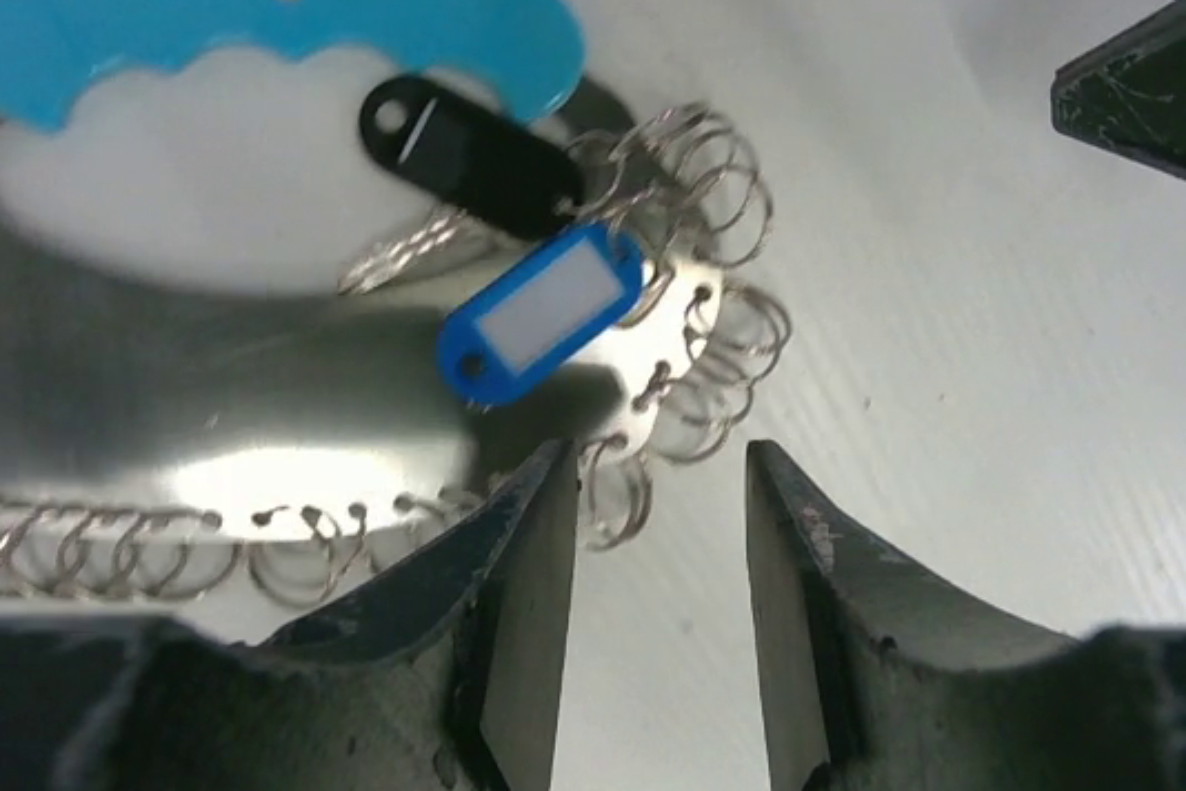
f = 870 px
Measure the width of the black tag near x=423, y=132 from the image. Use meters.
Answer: That'd be about 0.021 m.
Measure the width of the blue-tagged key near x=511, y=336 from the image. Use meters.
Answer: That'd be about 0.022 m.
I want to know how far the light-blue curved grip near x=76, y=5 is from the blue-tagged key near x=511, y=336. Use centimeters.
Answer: About 10.2 cm apart.
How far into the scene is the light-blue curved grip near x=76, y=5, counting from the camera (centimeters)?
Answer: That's 16.0 cm.
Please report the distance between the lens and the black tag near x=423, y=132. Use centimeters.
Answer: Around 17.7 cm.
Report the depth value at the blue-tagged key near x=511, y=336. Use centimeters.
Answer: 18.2 cm.
